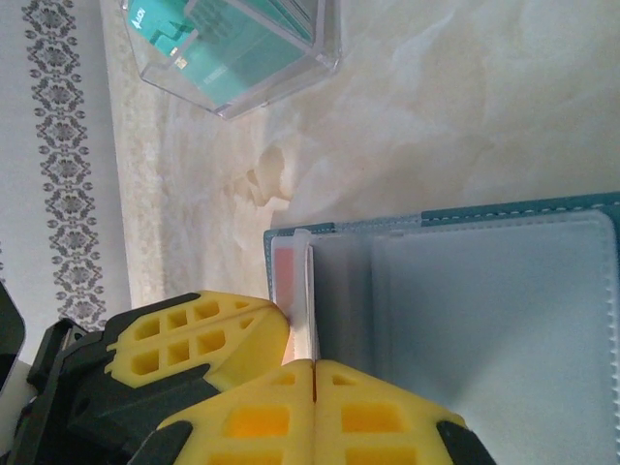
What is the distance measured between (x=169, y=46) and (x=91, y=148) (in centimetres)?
56.4

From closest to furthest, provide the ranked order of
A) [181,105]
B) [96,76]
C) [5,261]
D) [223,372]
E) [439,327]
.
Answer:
[439,327] < [223,372] < [181,105] < [5,261] < [96,76]

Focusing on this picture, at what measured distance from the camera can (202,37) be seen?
0.490 feet

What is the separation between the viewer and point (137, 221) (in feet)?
1.65

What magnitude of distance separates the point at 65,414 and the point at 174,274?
0.785 feet

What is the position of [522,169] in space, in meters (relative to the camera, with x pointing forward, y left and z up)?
(0.084, -0.047, 0.015)

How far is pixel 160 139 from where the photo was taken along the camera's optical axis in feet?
1.16

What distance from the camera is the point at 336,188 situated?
0.14 m

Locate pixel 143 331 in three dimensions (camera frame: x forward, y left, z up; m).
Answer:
(0.152, 0.067, -0.038)

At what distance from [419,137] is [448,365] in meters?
0.06

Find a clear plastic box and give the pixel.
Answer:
(291, 72)

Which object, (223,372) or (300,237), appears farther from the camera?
(300,237)

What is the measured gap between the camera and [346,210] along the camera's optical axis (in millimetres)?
137

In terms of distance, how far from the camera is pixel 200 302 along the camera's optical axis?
0.16 metres

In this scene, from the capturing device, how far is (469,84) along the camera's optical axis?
0.09 metres

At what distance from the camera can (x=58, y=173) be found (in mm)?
620

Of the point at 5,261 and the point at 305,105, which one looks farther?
the point at 5,261

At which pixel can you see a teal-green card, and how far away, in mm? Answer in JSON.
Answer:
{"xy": [243, 44], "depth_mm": 141}

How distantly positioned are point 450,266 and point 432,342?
0.071 ft
